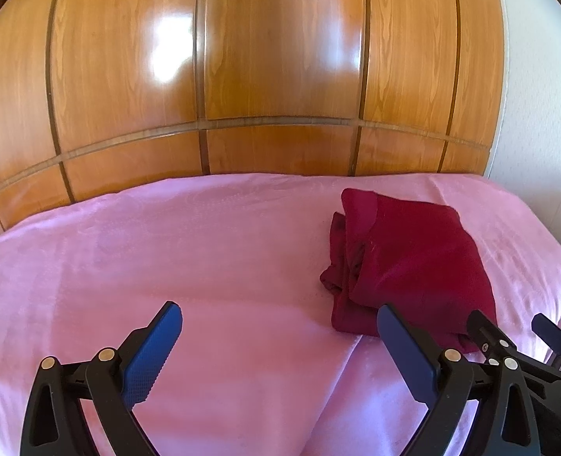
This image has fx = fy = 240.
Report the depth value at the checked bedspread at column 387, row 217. No checked bedspread in view.
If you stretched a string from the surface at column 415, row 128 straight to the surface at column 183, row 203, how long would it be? 25.1 in.
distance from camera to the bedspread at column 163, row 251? 13.3 in.
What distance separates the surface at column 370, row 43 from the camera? 16.4 in.
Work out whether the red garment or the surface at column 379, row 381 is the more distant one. The red garment.
